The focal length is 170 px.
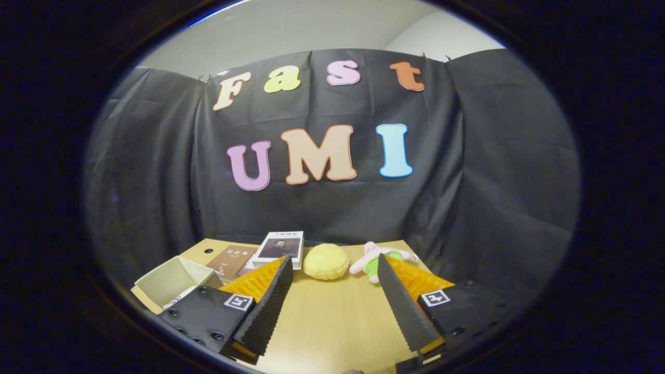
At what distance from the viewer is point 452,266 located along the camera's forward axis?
2.475ft

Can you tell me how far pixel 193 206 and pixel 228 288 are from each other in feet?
4.017

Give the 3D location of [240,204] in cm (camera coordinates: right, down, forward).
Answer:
(-60.7, 8.3, 95.9)

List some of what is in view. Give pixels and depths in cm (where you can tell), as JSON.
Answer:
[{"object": "open pale box", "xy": [172, 280]}, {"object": "brown book", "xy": [231, 259], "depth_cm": 58.4}, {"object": "wooden table", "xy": [332, 322]}, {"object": "white book", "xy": [280, 248], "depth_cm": 59.3}, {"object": "yellow bun-shaped toy", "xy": [326, 261], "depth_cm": 52.6}]

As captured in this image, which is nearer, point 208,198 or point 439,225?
point 439,225

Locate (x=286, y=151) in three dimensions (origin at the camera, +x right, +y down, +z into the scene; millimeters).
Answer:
(-276, -265, 883)

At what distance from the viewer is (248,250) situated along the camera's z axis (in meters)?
0.683

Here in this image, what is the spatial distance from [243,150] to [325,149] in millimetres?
510

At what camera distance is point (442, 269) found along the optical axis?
2.717 feet

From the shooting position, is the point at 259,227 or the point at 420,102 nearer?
the point at 420,102

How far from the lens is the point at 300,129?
856mm

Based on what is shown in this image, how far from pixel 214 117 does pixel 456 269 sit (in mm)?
1951

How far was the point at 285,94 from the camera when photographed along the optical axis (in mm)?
828

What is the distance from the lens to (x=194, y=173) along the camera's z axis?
87.1 cm

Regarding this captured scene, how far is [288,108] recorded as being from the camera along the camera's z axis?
33.09 inches

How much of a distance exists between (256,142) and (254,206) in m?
0.445

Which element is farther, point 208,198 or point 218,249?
point 208,198

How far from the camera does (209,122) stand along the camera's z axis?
2.829ft
